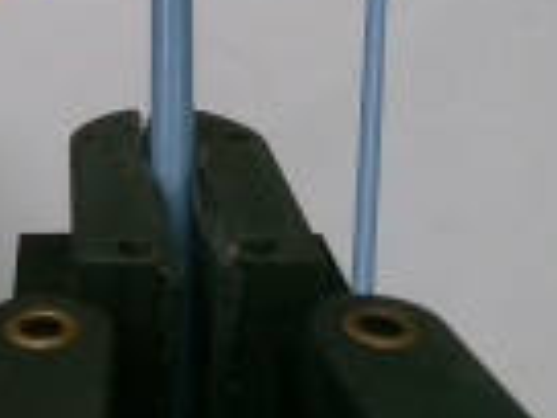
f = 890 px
Distance of the surface at x=341, y=133 from the lens (inches)? Tell me briefly.
Somewhere near 16 inches.
What's the range from the camera to the surface at x=468, y=317 (inches)? Tell me briefly.
Somewhere near 14 inches.
If you measured straight from the surface at x=440, y=129 to the surface at x=120, y=104 with a ruler, what would you get (inches)? Tell me briefly.
Approximately 6 inches.
